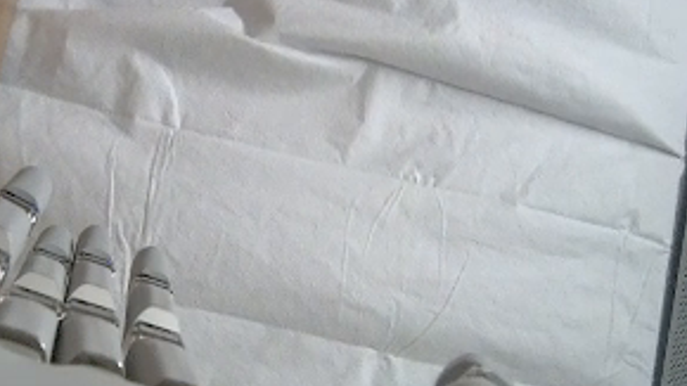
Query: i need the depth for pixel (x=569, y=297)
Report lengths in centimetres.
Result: ~77.5 centimetres
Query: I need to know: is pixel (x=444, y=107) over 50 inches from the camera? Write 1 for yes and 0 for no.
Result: 0
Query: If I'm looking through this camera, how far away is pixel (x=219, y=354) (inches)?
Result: ~22.0 inches
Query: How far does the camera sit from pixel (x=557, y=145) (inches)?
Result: ~31.3 inches
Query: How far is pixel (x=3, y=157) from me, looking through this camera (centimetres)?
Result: ~47.5 centimetres
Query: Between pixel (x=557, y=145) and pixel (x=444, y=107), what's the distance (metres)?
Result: ~0.160 metres
